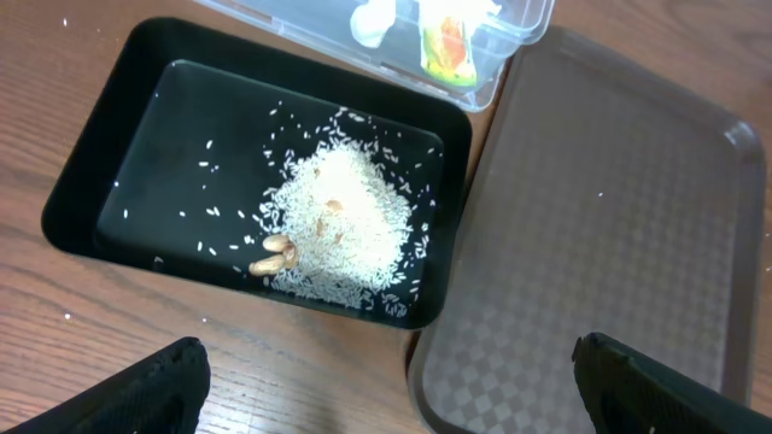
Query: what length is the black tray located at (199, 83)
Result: About 27.4 cm
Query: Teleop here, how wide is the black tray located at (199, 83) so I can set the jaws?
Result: About 18.9 cm
